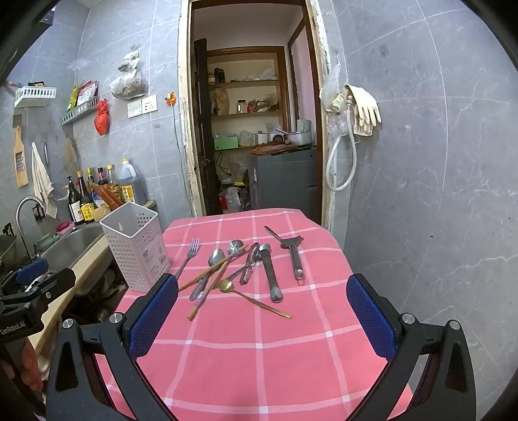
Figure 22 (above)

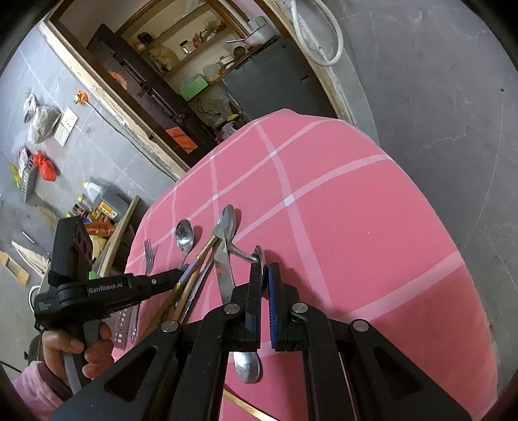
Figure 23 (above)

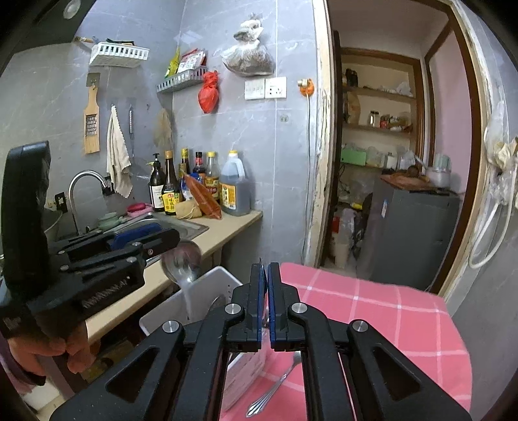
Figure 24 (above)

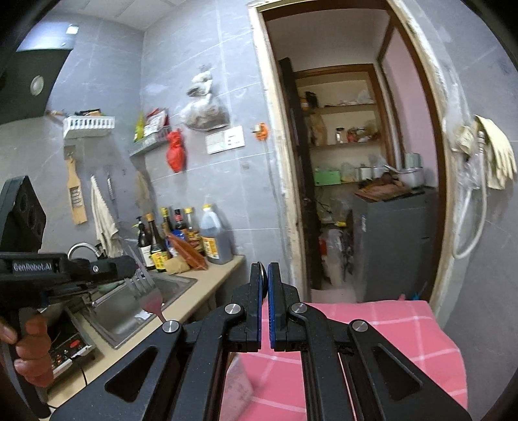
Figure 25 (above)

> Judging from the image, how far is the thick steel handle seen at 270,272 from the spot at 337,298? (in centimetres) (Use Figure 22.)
14.2
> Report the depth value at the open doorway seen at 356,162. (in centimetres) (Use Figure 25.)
181.6
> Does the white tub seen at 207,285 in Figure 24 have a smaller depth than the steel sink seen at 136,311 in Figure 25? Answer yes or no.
yes
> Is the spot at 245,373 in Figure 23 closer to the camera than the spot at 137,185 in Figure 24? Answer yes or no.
yes
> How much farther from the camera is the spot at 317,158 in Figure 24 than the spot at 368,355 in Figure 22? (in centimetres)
48.7
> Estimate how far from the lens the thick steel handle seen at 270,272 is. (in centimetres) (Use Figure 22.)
38.9
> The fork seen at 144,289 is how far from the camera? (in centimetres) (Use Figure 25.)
14.9
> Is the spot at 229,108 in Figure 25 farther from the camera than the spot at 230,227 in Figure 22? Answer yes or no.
yes
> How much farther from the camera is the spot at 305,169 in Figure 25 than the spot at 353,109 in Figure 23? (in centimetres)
84.5
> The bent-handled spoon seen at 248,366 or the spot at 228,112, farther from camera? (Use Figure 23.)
spot at 228,112
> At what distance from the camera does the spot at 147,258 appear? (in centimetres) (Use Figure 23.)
30.9
